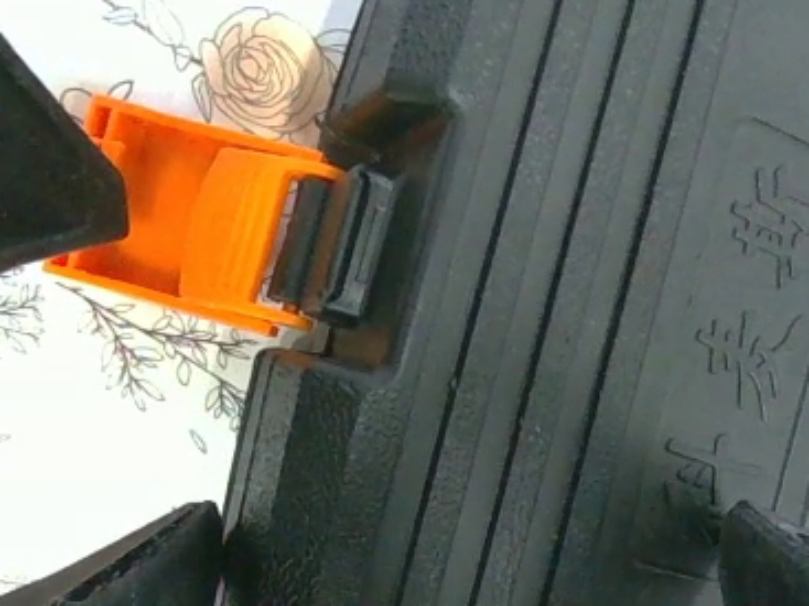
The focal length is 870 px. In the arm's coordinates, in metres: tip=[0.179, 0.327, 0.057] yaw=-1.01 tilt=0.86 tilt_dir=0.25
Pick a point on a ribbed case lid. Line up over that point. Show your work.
Ribbed case lid: pixel (686, 320)
Spot straight below the gripper: (469, 525)
Gap right in the image ~ 0.033 m
Gap up in the image ~ 0.035 m
Image right, in the arm's axes = (cos(yaw), sin(yaw)) = (cos(-1.01), sin(-1.01)) = (0.532, -0.847)
Image up, in the arm's axes = (-sin(yaw), cos(yaw)) = (0.847, 0.532)
Move = gap right * image right + gap up * image up = 0.033 * (0.532, -0.847) + 0.035 * (0.847, 0.532) = (0.047, -0.009) m
Goal = tip + move = (0.179, 0.327) + (0.047, -0.009) = (0.226, 0.318) m
Length of the move = sqrt(0.047**2 + (-0.009)**2) = 0.048 m
Already lined up (within 0.02 m)? 0.048 >= 0.02, so no
